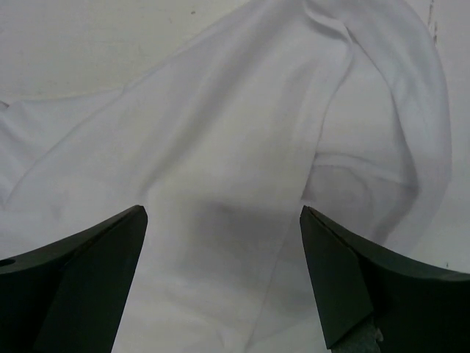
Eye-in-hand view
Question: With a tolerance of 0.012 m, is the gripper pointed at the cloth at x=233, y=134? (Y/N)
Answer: N

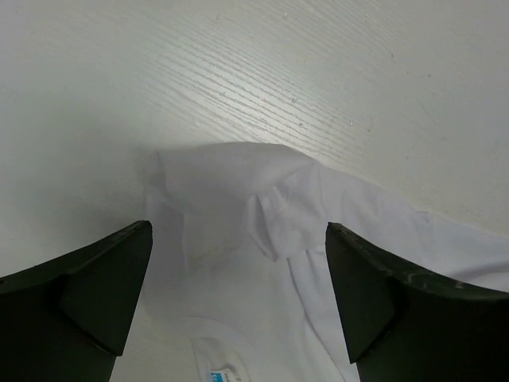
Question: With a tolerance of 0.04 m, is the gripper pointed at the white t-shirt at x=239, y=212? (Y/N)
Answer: N

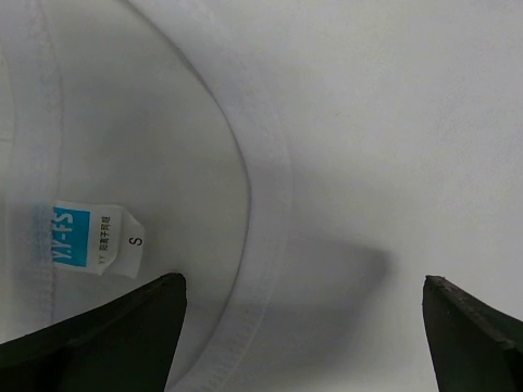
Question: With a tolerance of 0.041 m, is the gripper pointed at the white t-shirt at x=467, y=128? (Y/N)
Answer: N

